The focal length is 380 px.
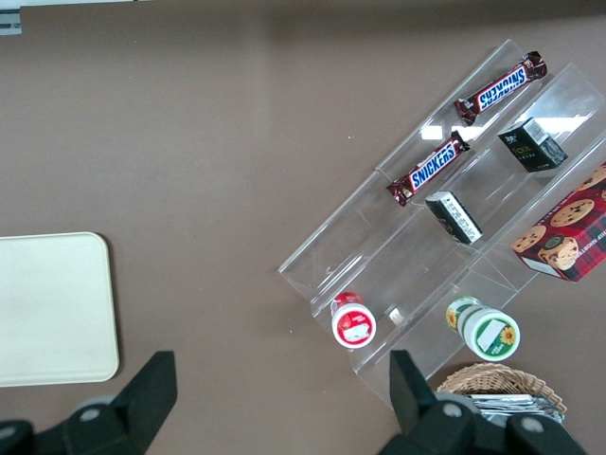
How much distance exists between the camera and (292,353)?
2.047 ft

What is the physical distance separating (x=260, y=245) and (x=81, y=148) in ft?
1.044

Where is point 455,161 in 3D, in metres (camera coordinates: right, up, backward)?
(0.228, 0.098, -0.585)

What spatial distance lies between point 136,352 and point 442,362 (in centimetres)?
48.8

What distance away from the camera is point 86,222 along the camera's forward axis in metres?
0.602

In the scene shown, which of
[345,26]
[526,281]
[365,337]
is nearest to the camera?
[365,337]

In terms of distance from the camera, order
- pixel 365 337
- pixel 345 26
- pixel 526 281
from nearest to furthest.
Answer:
pixel 365 337, pixel 526 281, pixel 345 26

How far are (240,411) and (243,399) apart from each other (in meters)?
0.022

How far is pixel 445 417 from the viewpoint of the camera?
0.097 metres

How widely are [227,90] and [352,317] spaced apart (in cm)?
39.9

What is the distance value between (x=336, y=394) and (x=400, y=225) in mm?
303

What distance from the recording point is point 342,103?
23.56 inches

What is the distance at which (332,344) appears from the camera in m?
0.626

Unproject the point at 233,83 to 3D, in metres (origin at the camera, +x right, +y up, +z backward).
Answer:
(-0.118, 0.221, -0.591)

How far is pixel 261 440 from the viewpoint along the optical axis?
638mm

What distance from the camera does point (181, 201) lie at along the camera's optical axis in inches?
23.72

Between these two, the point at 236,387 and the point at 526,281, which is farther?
the point at 236,387

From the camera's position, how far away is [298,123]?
598 millimetres

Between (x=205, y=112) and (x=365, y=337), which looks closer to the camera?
(x=365, y=337)

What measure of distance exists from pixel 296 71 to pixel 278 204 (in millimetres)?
210

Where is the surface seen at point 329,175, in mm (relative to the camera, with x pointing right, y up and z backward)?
(34, 79, -607)

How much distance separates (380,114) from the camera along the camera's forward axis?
1.974 feet
